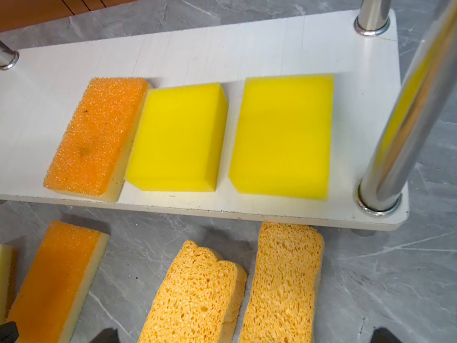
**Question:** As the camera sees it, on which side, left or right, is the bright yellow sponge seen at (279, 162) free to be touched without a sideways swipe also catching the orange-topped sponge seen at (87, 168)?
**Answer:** right

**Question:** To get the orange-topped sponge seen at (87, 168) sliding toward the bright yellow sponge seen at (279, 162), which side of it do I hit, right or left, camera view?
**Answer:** left

